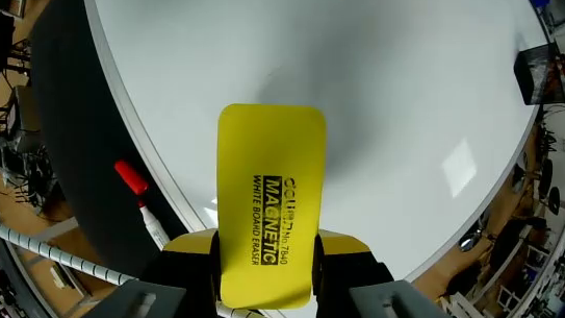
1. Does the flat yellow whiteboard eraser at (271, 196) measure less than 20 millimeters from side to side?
no
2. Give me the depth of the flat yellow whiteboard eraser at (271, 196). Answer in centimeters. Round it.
9 centimeters
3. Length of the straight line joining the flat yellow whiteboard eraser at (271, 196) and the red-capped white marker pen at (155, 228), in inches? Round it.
6 inches
